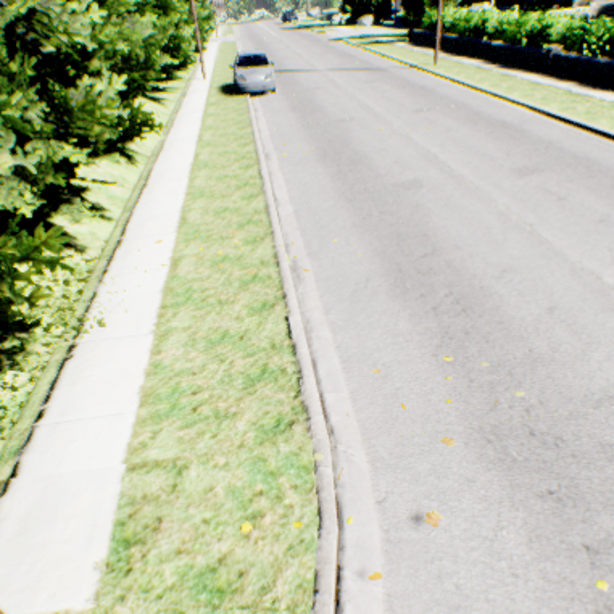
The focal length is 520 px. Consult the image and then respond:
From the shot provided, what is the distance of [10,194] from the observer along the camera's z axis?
863 cm

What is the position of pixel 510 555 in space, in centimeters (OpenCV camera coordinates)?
(161, 199, 394)

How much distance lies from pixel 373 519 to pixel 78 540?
261 cm

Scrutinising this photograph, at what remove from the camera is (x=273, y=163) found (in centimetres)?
1527

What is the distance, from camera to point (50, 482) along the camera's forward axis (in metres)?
4.83

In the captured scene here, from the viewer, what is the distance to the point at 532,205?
1068 cm

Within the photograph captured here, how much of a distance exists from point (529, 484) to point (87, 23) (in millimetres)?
9873

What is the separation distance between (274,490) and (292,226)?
7066mm

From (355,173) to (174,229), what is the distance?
5.10 meters

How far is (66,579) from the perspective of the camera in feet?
12.7

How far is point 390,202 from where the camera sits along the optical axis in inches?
455

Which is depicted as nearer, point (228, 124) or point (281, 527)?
point (281, 527)

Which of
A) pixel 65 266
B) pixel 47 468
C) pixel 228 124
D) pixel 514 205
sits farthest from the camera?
pixel 228 124

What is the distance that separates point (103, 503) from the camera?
14.9 ft

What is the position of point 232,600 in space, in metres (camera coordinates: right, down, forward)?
(-0.57, 2.24, 3.63)

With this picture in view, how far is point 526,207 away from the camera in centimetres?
1064

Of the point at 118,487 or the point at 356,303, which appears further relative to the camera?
the point at 356,303

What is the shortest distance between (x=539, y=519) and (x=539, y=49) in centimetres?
2479

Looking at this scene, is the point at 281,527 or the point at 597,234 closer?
the point at 281,527

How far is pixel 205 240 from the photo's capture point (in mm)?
10193

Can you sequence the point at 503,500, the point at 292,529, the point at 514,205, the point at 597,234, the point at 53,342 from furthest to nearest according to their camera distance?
the point at 514,205 → the point at 597,234 → the point at 53,342 → the point at 503,500 → the point at 292,529

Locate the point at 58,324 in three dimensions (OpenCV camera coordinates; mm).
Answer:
(-3817, 301, 7767)

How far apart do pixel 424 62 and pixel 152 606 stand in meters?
31.7
